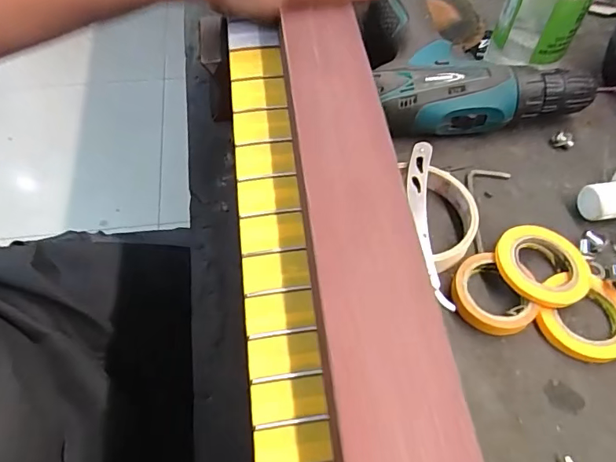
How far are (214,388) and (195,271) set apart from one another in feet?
0.259

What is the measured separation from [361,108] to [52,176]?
1529mm

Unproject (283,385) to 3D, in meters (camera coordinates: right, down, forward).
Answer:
(-0.011, 0.068, 0.204)

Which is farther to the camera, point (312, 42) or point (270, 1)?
point (270, 1)

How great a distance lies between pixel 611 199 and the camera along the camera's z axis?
1.056ft

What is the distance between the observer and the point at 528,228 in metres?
0.313

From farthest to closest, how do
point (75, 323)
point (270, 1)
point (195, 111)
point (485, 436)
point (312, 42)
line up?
point (75, 323), point (195, 111), point (270, 1), point (312, 42), point (485, 436)

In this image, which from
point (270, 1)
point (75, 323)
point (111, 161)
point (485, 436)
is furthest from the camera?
point (111, 161)

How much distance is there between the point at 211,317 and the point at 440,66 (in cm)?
25.7

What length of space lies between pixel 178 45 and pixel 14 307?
1.063 metres

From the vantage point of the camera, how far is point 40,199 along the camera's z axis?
1.519m

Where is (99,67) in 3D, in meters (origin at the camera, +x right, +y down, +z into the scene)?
(-0.634, -0.495, 1.410)

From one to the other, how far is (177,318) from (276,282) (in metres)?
0.296

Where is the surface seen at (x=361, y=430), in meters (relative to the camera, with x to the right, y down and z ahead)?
(0.021, 0.076, 0.178)

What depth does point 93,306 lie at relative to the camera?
46.5 centimetres

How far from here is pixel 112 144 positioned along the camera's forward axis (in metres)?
1.544

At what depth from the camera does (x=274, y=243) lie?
24.4 centimetres

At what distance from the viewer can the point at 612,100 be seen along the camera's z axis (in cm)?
41.4

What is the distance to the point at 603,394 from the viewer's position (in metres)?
0.269

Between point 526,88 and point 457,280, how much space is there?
0.168 metres

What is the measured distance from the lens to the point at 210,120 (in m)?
0.393

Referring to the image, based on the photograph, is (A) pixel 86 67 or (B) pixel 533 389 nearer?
(B) pixel 533 389
